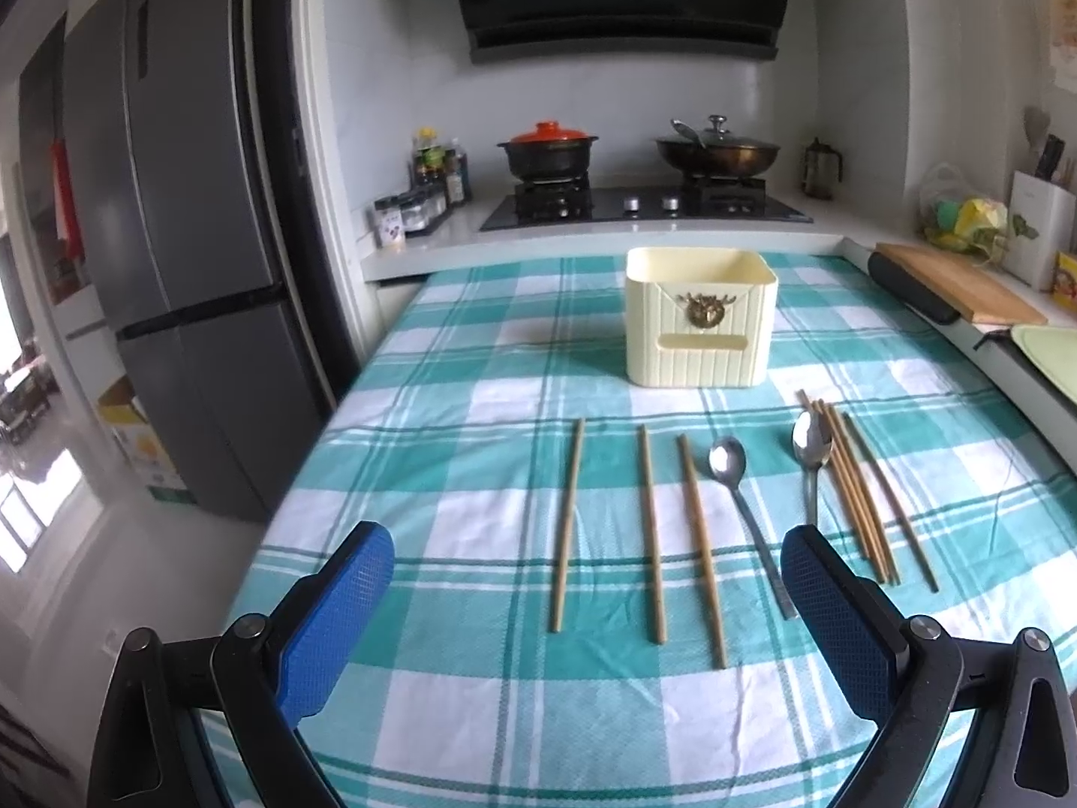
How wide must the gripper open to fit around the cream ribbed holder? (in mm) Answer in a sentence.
The cream ribbed holder is approximately 158 mm in width.

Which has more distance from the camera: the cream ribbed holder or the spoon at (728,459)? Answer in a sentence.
Comparing how far the spoon at (728,459) and the cream ribbed holder are from the camera, the farther is the cream ribbed holder.

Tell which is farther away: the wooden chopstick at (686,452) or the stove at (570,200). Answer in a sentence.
Depth comparison of the wooden chopstick at (686,452) and the stove at (570,200): the farther is the stove.

